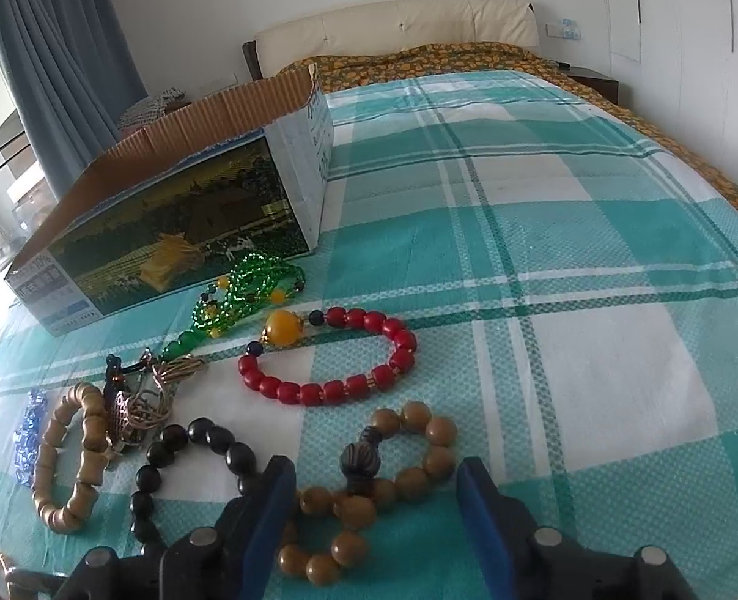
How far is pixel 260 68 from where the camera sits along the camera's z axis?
6.366ft

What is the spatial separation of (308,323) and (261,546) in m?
0.120

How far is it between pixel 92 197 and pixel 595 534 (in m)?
0.511

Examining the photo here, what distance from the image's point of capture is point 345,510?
0.101 m

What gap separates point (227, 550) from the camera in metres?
0.065

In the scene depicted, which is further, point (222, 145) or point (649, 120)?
point (649, 120)

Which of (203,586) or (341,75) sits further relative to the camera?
(341,75)

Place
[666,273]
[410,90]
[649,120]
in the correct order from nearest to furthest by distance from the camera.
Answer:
[666,273] → [410,90] → [649,120]

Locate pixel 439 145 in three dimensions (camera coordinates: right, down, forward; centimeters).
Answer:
(6.1, -14.1, 31.5)

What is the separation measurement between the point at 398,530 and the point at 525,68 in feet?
7.110

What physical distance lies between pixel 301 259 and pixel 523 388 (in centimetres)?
14.9

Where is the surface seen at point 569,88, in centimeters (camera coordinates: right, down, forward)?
(90.7, -103.6, 137.5)

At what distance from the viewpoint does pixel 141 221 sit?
198 millimetres

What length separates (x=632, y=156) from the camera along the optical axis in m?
0.255

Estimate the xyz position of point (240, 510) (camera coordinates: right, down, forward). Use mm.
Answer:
(-33, 52, 80)

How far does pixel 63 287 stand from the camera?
0.730ft

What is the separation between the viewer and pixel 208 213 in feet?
0.663

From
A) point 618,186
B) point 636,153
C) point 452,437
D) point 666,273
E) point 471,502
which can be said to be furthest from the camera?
point 636,153

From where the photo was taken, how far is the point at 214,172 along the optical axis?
0.184 metres

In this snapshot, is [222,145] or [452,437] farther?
[222,145]

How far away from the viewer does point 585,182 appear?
234mm

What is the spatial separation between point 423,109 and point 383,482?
0.428 meters

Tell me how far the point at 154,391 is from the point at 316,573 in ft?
0.442
